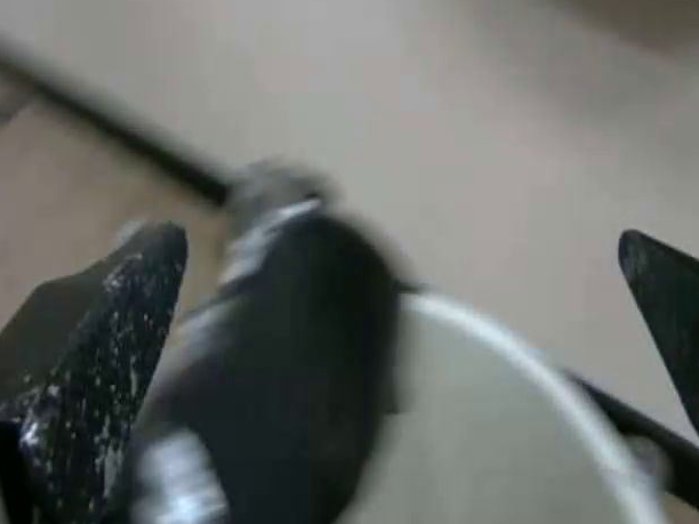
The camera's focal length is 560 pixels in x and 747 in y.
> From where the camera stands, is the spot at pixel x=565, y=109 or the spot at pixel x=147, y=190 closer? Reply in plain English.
Of the spot at pixel x=565, y=109 and the spot at pixel x=147, y=190, nearest the camera position is the spot at pixel x=565, y=109.
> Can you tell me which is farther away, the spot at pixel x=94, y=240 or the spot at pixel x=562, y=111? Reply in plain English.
Ranking the spot at pixel x=94, y=240 and the spot at pixel x=562, y=111 by depth, the farther comes out as the spot at pixel x=94, y=240.
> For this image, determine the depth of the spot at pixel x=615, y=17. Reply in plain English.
In camera coordinates, the spot at pixel x=615, y=17 has a depth of 427 millimeters.
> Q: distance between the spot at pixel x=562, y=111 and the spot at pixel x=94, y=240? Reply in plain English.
A string stretched from the spot at pixel x=562, y=111 to the spot at pixel x=94, y=240 would measure 598 millimeters.
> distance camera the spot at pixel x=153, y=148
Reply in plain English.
The spot at pixel x=153, y=148 lies at roughly 824 millimeters from the camera.
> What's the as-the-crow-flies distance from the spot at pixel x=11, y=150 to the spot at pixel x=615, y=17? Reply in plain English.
The direct distance between the spot at pixel x=11, y=150 and the spot at pixel x=615, y=17 works out to 835 millimeters.
